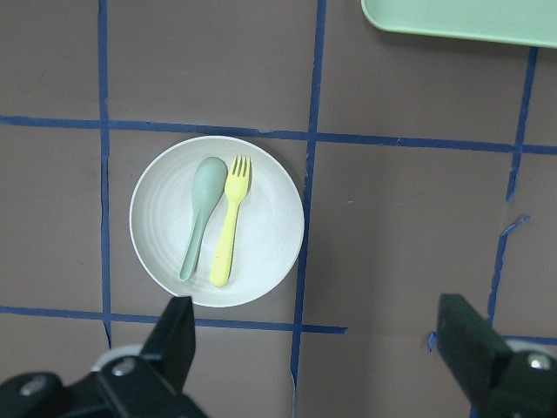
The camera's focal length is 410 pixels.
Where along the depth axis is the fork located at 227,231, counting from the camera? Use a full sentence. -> Along the camera's viewing axis, the fork located at 227,231 is 47.7 cm out.
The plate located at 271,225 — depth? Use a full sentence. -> Along the camera's viewing axis, the plate located at 271,225 is 48.6 cm out.
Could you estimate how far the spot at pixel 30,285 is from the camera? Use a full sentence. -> The camera sees the spot at pixel 30,285 at a depth of 50.1 cm.
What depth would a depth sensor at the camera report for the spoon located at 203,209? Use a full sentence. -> The spoon located at 203,209 is at a depth of 46.8 cm.
